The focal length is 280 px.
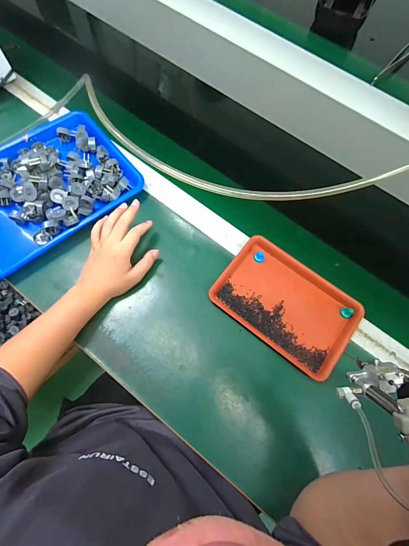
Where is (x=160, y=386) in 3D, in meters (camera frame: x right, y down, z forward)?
(-0.072, 0.185, 0.458)

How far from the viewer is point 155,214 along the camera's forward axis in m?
0.55

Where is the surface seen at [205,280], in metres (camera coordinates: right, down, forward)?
(0.002, 0.014, 0.513)

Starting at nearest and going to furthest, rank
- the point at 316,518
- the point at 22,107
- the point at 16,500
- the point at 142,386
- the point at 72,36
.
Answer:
the point at 16,500, the point at 316,518, the point at 142,386, the point at 22,107, the point at 72,36

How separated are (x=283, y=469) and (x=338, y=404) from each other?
0.434ft

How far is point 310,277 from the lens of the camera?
516 mm

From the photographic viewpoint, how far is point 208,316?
0.50m

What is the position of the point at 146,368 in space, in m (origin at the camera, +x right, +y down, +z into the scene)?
(-0.096, 0.159, 0.465)

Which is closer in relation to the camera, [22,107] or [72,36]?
[22,107]

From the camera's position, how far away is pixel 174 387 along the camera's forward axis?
1.501 ft

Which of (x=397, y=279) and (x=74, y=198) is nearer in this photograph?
(x=74, y=198)

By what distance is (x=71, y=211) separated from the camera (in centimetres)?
51.0

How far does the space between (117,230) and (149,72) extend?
130.9cm

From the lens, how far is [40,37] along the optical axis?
923mm

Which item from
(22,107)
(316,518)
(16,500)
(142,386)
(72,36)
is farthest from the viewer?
(72,36)

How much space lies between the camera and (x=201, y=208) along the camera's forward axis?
22.41 inches

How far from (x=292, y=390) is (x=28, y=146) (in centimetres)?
68.5

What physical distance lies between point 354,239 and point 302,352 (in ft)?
1.65

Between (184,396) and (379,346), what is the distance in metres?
0.34

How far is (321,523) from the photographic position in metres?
0.31

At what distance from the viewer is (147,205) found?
552mm

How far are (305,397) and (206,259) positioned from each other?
11.29 inches

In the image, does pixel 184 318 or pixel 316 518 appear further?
pixel 184 318
